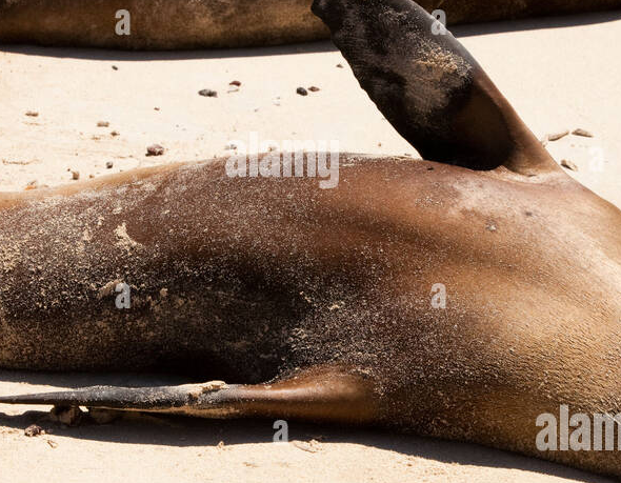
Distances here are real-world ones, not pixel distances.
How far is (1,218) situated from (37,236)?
0.15 m

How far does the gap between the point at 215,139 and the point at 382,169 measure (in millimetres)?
1809

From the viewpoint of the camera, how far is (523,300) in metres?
4.02

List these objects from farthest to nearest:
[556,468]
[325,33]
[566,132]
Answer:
[325,33], [566,132], [556,468]

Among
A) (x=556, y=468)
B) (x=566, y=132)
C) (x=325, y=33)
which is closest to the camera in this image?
(x=556, y=468)

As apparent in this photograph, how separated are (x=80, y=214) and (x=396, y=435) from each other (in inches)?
40.3

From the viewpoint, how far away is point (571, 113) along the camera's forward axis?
635 centimetres

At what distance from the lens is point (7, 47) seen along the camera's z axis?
7.18 metres

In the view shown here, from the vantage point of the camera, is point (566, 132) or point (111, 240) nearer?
point (111, 240)

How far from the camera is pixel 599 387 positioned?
3.91m

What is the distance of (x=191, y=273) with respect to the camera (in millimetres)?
4256

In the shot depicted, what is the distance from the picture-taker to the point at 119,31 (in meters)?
7.12

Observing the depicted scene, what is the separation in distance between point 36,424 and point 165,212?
0.63 metres

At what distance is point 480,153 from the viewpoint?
4.57m

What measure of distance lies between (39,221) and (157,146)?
148 centimetres

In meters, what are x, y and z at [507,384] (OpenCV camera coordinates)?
(0.46, 0.33, 3.97)

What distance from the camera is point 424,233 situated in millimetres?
4134

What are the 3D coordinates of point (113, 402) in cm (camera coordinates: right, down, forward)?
(-46, 38, 402)

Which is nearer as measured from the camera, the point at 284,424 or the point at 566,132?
the point at 284,424

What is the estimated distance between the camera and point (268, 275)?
4193 millimetres

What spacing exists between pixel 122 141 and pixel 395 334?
2234 millimetres

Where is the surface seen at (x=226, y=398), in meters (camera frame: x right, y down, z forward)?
(-0.20, 0.37, 4.04)

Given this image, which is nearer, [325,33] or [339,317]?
[339,317]
